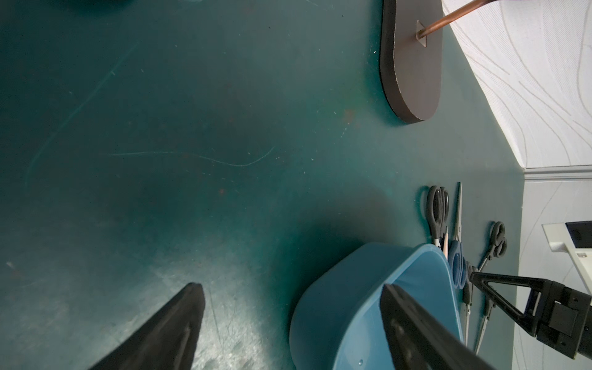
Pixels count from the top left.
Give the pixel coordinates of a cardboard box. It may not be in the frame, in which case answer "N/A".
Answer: N/A
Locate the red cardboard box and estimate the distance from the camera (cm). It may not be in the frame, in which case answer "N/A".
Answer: N/A
